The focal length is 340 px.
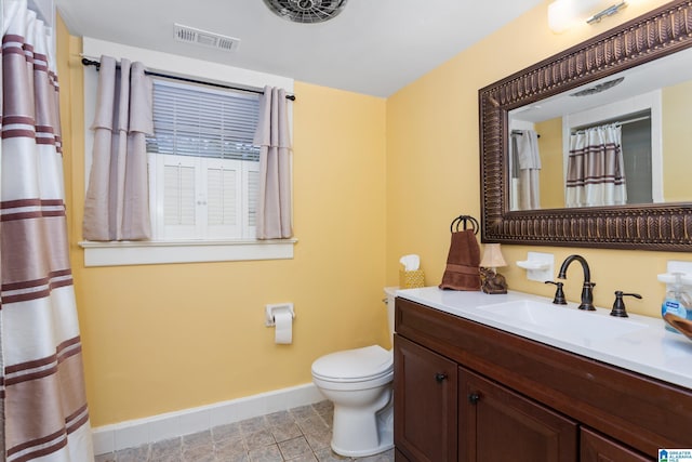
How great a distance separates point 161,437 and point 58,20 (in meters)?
2.30

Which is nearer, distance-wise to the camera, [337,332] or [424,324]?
[424,324]

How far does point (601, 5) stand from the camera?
4.26ft

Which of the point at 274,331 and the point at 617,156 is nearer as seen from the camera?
the point at 617,156

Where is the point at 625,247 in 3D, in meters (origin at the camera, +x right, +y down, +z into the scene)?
(1.05, 0.06, 1.26)

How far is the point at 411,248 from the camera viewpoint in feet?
7.84

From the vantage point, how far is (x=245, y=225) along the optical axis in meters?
2.24

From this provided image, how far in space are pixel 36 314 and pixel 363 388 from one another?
55.9 inches

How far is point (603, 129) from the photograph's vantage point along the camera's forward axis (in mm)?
1339

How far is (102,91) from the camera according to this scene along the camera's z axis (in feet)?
5.92

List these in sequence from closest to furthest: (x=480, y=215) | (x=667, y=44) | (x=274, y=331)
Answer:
(x=667, y=44) < (x=480, y=215) < (x=274, y=331)

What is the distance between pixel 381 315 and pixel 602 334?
164 cm

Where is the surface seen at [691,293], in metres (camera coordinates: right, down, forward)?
(1.14, 0.21, 1.11)

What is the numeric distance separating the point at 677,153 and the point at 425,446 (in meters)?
1.48

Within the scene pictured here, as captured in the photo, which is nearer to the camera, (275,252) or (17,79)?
(17,79)

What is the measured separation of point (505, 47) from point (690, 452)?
1728 mm

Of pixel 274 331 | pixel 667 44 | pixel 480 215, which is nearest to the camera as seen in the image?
pixel 667 44

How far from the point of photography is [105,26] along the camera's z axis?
172 cm

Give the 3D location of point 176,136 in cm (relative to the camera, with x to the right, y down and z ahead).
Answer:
(-104, -58, 206)

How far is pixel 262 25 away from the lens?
1717 mm

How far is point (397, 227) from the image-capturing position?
2547 millimetres

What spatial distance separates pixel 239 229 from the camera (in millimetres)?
2223

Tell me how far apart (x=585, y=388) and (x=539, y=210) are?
868 millimetres
